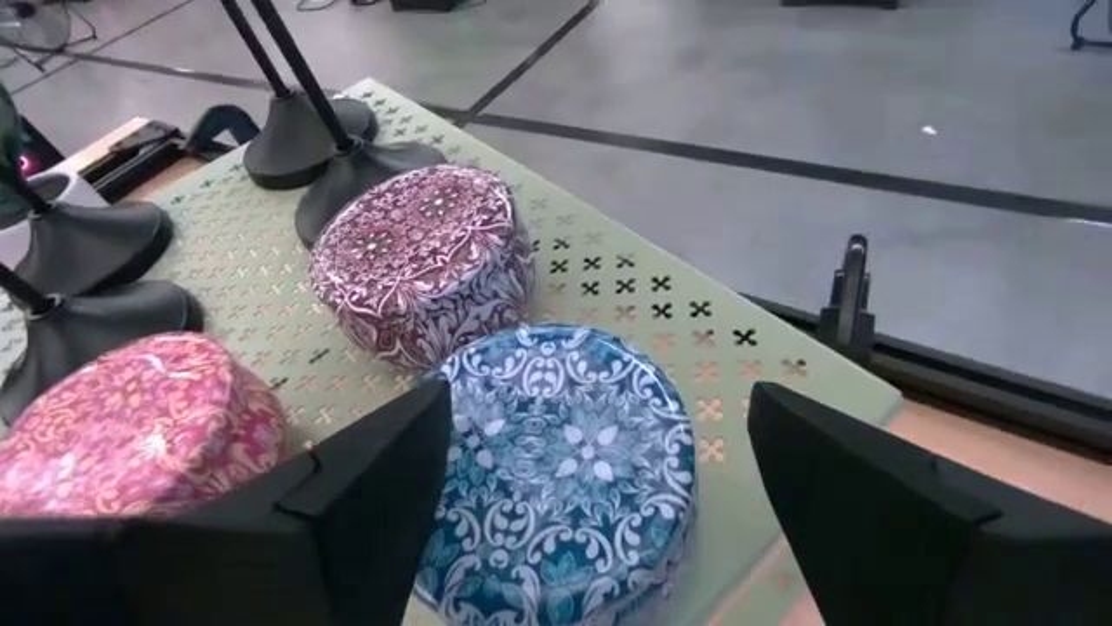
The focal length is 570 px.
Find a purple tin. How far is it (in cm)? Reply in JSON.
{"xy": [419, 261], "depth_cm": 14.8}
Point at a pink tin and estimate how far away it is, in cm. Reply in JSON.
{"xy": [131, 426], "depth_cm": 12.8}
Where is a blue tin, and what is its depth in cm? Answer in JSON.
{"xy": [556, 459], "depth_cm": 10.3}
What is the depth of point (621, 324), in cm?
16.9
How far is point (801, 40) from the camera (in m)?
2.219
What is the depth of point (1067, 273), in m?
1.290
